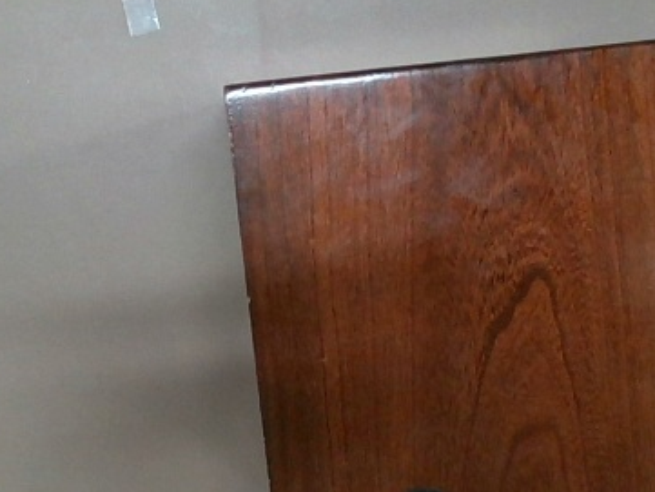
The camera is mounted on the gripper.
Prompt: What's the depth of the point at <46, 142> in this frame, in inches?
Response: 21.4

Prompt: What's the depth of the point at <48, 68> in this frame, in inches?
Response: 21.1

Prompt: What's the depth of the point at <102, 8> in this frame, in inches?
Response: 21.0

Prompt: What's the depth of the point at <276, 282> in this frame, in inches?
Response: 14.8

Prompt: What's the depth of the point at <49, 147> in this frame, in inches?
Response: 21.5

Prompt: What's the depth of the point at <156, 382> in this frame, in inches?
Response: 23.1

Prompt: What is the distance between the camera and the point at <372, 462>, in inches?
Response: 15.7

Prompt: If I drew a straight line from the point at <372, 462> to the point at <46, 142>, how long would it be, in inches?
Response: 13.9

